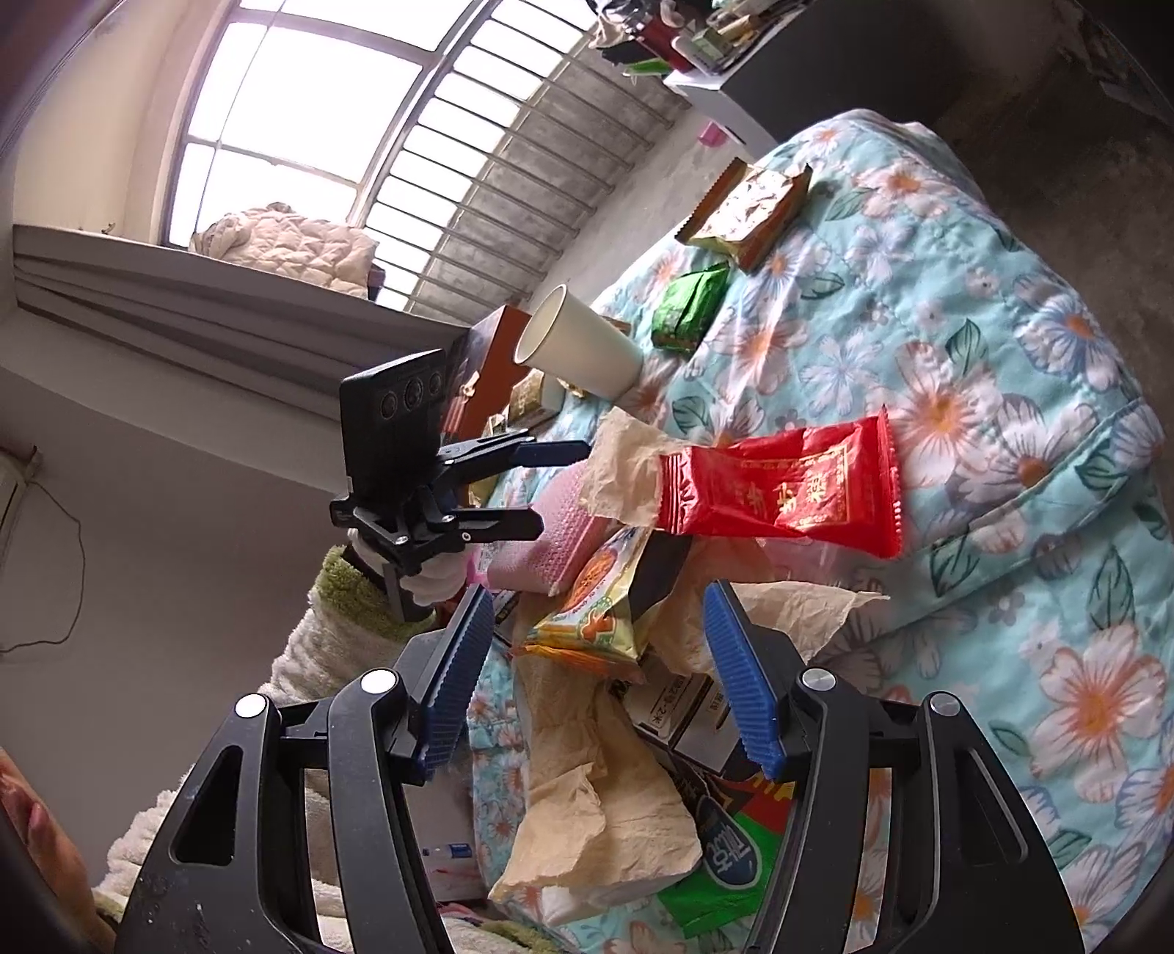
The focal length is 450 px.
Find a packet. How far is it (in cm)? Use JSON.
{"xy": [829, 485], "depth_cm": 16.3}
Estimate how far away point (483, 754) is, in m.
0.390
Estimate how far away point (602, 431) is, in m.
0.201
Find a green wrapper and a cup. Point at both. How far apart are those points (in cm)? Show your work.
Green wrapper: pixel (690, 303), depth ≈ 28.8 cm
Cup: pixel (569, 343), depth ≈ 30.7 cm
Difference in the image plane ≈ 8.7 cm
Depth difference = 30.7 − 28.8 = 1.9 cm
Straight-line distance = √(difference in the image plane² + depth difference²) = √(8.7² + 1.9²) = 8.9 cm
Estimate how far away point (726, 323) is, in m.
0.260
